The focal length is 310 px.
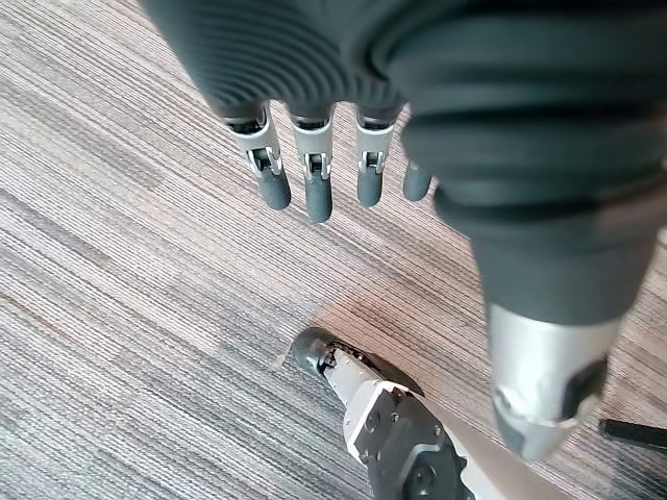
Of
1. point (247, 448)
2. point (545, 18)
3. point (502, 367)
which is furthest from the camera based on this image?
point (247, 448)

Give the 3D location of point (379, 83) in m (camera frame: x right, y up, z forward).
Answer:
(0.008, 0.038, 0.069)

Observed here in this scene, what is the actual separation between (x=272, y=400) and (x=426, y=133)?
48.7 cm

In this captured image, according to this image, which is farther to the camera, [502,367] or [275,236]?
[275,236]

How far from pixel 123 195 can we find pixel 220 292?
0.213 meters

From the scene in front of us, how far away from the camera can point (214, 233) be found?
50.1cm

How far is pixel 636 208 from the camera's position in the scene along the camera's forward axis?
0.045 metres

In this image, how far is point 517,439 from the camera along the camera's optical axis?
7.6 centimetres

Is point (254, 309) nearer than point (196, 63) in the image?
No

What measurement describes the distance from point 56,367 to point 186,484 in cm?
24.1

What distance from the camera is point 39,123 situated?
0.489 meters

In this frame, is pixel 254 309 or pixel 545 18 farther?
pixel 254 309

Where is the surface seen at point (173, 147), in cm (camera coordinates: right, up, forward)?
(-27.6, 18.1, 51.3)

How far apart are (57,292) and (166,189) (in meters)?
0.211

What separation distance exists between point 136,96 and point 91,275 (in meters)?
0.298

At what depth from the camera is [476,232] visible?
5.5 cm

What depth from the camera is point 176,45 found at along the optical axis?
2.55 inches

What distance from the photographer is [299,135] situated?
133 mm

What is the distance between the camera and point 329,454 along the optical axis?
456mm

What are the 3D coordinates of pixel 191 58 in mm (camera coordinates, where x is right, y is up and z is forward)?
(-33, 43, 68)

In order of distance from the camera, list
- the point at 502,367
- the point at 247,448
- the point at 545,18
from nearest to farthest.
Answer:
the point at 545,18, the point at 502,367, the point at 247,448

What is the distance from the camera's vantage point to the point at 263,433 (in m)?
0.453

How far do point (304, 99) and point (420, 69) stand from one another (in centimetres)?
4.0
